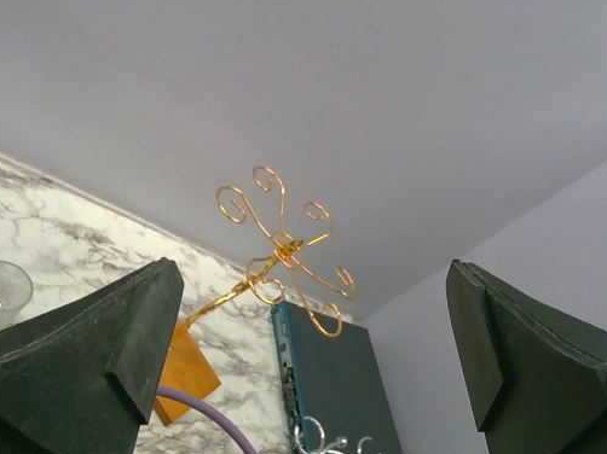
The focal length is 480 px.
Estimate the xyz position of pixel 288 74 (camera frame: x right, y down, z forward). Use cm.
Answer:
(-2.4, -24.6, 75.9)

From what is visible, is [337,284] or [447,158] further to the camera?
[337,284]

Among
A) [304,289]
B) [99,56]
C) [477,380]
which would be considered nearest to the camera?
[477,380]

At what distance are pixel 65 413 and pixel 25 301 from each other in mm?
589

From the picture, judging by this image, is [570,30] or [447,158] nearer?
[570,30]

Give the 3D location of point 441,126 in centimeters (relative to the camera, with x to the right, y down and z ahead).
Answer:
(25.8, -18.8, 86.4)

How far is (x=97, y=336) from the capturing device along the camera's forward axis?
10.3 centimetres

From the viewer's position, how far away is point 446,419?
3.314ft

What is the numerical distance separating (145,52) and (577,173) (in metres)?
0.895

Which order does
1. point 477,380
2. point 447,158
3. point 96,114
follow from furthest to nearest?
point 447,158
point 96,114
point 477,380

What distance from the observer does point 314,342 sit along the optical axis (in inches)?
40.49

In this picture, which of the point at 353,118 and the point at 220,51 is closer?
the point at 220,51

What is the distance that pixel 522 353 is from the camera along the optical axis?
9.4 cm

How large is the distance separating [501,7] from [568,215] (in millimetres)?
495

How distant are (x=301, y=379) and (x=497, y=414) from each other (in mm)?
859

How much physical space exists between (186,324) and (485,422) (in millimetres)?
690

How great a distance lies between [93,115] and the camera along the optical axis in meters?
0.777

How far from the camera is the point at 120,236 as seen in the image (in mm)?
880

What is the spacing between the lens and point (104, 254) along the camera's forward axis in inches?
32.81

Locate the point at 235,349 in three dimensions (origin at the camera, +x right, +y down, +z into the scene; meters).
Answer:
(-0.128, 0.233, 0.916)

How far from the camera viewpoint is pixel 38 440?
84mm

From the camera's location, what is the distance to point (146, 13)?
26.34 inches

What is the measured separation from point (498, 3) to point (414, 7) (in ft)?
0.447
